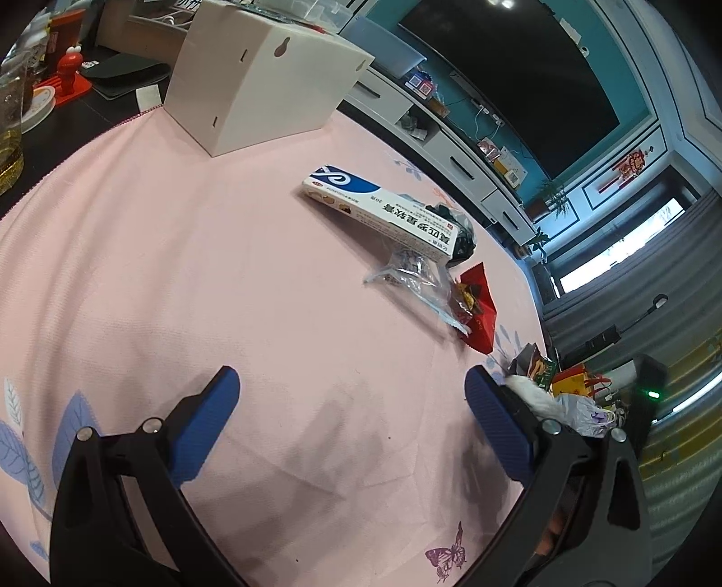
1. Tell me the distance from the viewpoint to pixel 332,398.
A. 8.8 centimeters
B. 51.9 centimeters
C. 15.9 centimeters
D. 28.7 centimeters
C. 15.9 centimeters
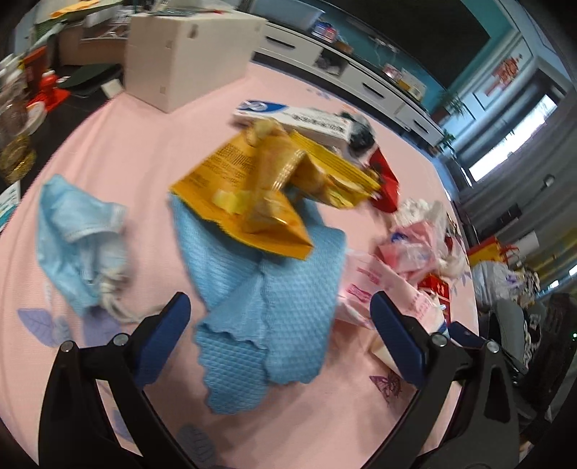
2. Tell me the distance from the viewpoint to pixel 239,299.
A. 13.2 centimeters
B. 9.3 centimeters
A. 13.2 centimeters
